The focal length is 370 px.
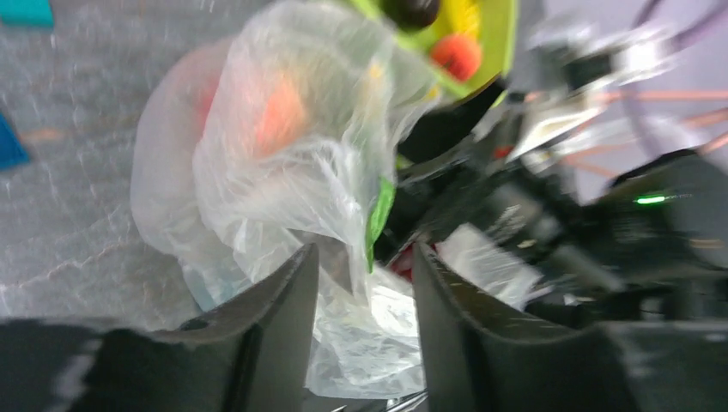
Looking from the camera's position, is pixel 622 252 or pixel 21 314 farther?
pixel 21 314

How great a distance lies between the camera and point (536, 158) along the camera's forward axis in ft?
0.72

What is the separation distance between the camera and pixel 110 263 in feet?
0.81

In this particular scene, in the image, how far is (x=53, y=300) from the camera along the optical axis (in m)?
0.23

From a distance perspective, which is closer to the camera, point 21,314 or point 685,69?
point 21,314

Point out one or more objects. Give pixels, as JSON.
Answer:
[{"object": "orange fruit", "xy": [278, 116]}]

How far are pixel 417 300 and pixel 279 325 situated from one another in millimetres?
66

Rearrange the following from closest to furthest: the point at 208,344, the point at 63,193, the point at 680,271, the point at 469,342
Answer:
the point at 208,344
the point at 469,342
the point at 680,271
the point at 63,193

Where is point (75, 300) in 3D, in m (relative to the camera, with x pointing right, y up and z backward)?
(-0.186, -0.059, -0.233)

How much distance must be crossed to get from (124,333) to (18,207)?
0.26 m

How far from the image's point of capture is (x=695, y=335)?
33mm

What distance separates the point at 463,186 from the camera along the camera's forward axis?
0.18 metres

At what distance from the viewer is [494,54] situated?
0.49 meters

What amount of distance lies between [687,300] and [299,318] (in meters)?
0.24

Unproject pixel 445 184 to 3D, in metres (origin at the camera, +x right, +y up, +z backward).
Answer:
(0.039, 0.012, -0.194)

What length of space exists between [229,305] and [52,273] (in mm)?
217

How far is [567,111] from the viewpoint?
191 mm

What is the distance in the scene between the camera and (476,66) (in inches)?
17.99
